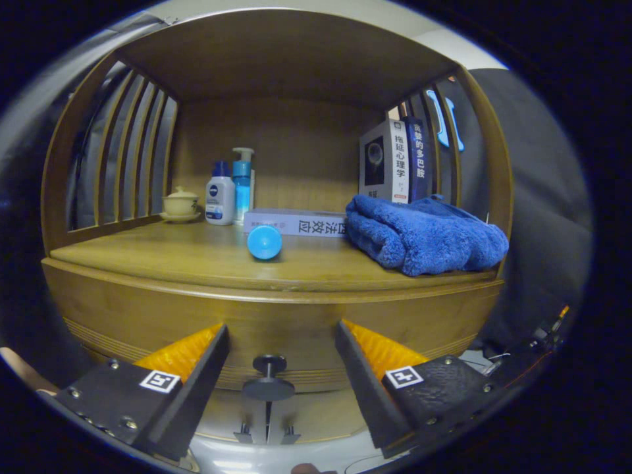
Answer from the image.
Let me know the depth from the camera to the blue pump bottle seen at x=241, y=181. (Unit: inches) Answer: 14.9 inches
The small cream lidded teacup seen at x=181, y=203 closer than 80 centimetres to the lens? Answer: yes
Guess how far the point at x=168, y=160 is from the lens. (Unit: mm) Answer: 387 millimetres
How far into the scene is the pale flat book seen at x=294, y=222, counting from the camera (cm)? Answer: 32.7 centimetres
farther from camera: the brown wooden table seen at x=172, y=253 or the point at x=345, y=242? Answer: the point at x=345, y=242
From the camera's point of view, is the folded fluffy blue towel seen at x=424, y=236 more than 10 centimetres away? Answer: yes
